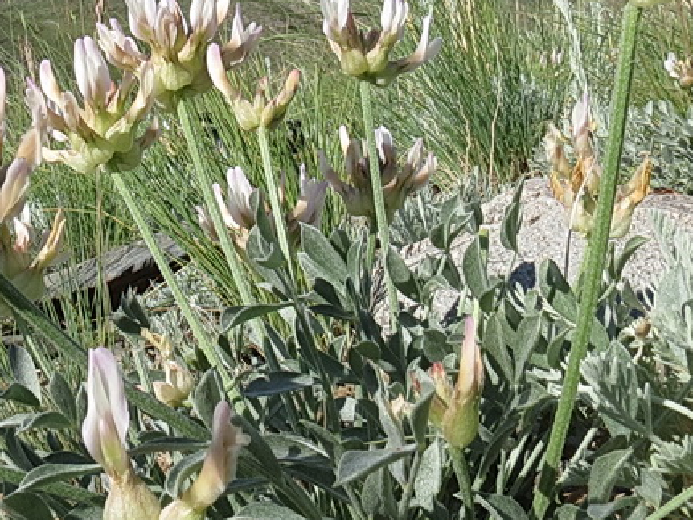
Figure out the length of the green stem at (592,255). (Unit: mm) roughly 84 millimetres
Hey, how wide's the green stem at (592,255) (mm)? roughly 3 millimetres
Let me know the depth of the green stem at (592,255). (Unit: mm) roughly 233 millimetres
